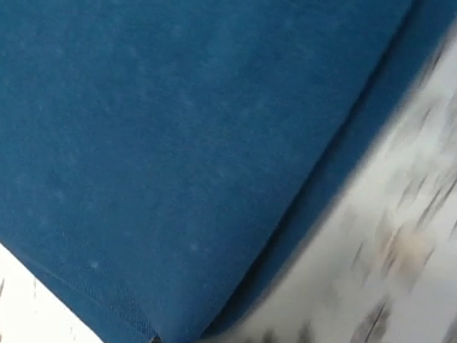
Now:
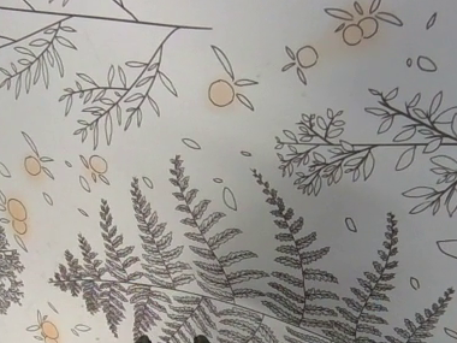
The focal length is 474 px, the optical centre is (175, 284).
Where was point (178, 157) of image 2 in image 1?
out of view
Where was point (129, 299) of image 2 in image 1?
out of view
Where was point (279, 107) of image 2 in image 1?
out of view
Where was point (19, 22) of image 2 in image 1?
out of view
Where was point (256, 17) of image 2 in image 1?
out of view
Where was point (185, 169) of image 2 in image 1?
out of view
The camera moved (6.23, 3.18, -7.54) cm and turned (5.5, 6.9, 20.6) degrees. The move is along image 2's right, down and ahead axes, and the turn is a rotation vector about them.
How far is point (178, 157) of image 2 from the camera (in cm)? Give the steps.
Match in image 1: out of view, so can't triangulate
Estimated depth ≈ 16.2 cm
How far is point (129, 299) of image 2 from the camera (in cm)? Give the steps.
Match in image 1: out of view, so can't triangulate
Estimated depth ≈ 19.8 cm
